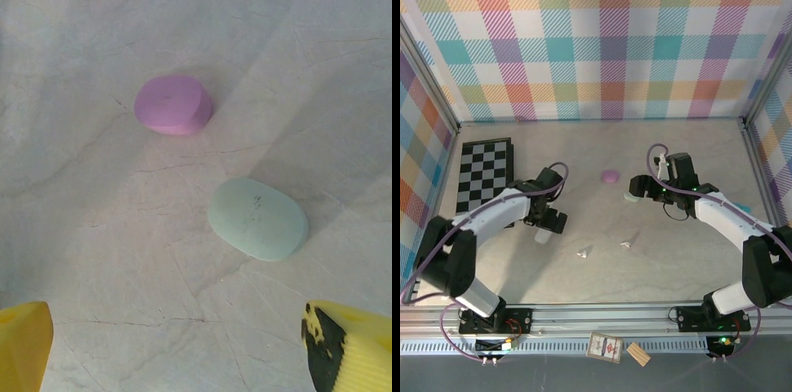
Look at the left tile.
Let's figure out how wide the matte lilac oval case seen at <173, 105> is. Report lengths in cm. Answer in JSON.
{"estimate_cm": 6.1}

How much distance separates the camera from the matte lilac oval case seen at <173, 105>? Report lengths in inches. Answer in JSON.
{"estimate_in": 9.0}

